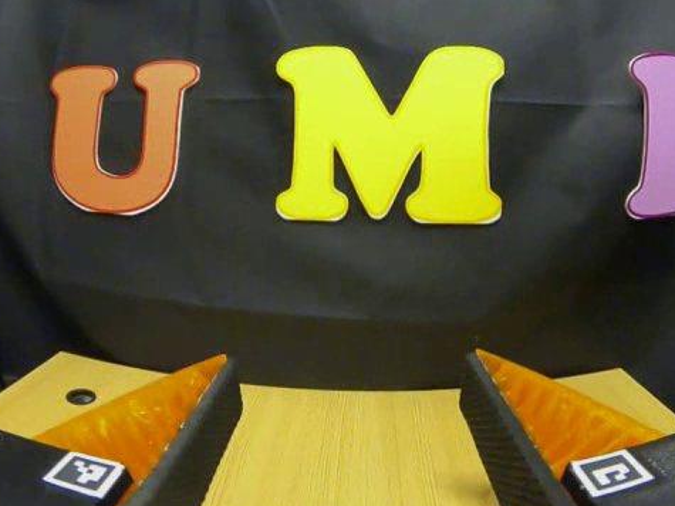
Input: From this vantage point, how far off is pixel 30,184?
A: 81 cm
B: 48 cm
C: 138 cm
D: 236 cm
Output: B
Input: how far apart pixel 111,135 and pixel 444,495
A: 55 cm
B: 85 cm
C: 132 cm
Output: A
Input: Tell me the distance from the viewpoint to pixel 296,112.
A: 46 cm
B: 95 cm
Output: A
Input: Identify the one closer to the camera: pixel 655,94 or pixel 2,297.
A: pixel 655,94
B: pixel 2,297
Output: A
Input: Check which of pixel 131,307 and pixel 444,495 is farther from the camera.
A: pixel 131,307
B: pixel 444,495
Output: A
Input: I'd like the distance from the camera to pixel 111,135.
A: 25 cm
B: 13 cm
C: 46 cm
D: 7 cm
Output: C
